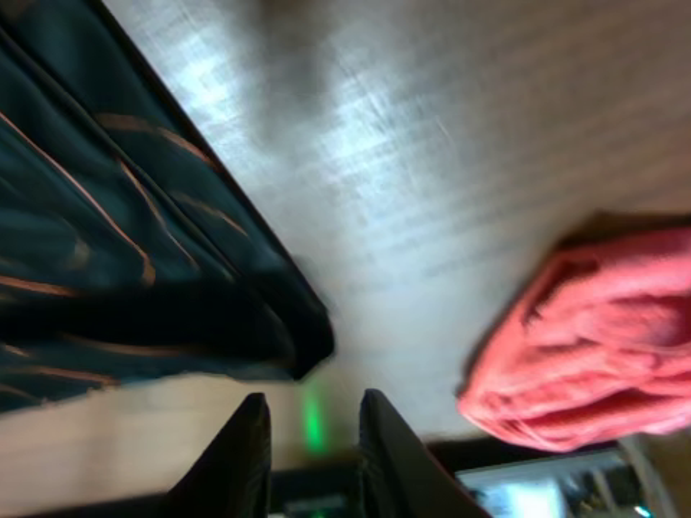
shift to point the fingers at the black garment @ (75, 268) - left 6.6 cm; up 1.5 cm
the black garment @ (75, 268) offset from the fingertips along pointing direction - 4.3 cm
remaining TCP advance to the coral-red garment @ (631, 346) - 6.2 cm
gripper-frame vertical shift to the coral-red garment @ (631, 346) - down 2.4 cm
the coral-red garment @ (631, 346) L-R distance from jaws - right 11.0 cm
